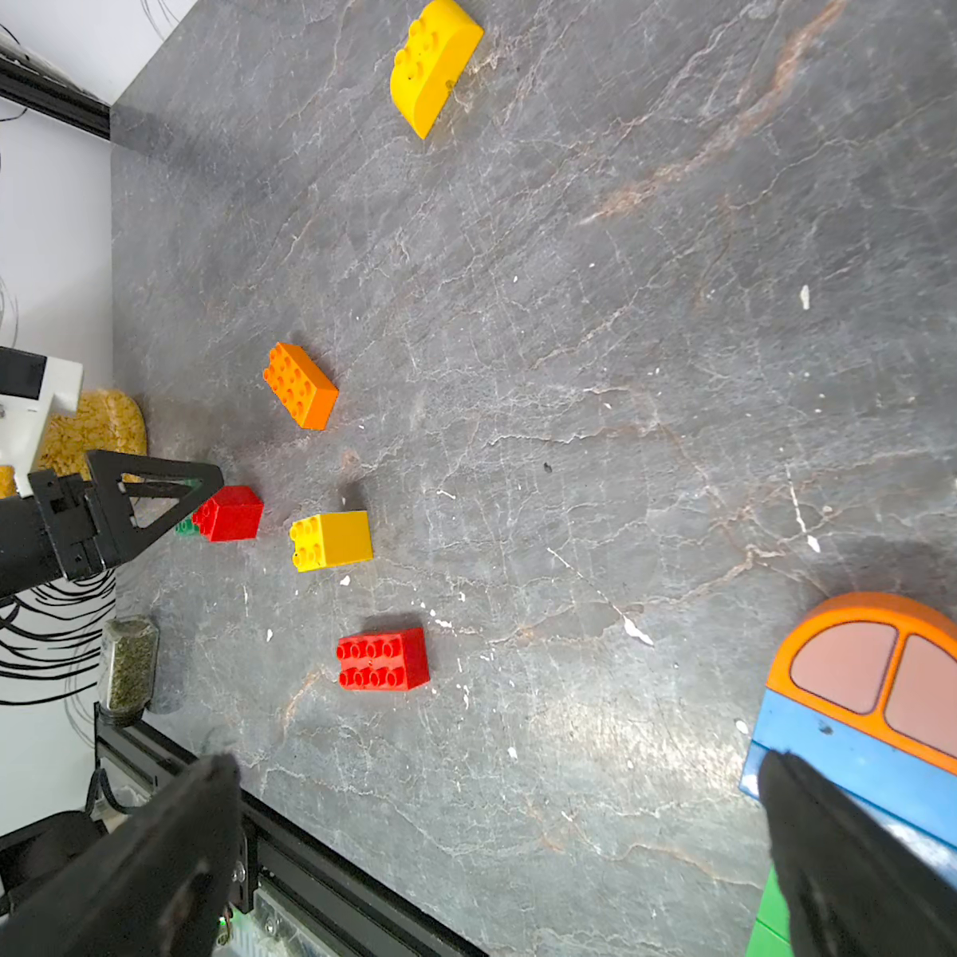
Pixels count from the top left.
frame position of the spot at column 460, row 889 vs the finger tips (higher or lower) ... lower
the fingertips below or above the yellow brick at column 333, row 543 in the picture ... below
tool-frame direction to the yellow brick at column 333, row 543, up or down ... down
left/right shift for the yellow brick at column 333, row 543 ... left 11.1 centimetres
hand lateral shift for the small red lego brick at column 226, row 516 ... left 22.5 centimetres
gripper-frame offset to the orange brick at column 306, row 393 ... left 14.1 centimetres / down 3.1 centimetres / forward 29.9 centimetres
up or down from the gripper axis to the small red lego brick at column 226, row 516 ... down
